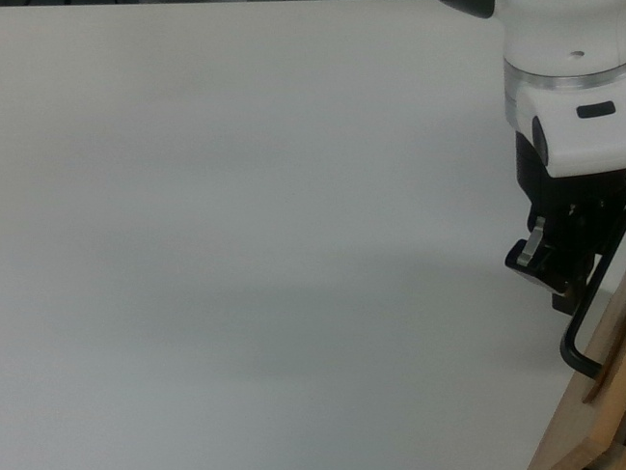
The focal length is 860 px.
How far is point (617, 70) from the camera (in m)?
0.52
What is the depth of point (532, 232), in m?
0.62
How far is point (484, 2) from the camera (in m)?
0.55
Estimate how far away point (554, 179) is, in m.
0.58
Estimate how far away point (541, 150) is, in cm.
53.5
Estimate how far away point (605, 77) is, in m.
0.52
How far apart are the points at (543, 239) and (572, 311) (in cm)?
10.0
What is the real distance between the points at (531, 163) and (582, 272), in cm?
12.9
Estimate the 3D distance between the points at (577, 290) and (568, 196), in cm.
11.2
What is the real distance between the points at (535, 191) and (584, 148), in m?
0.09
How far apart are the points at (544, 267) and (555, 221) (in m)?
0.04
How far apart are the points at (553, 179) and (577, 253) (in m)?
0.08
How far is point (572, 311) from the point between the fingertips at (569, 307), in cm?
1.1
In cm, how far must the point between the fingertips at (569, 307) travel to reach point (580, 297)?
2.1
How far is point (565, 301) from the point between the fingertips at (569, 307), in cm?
2.4
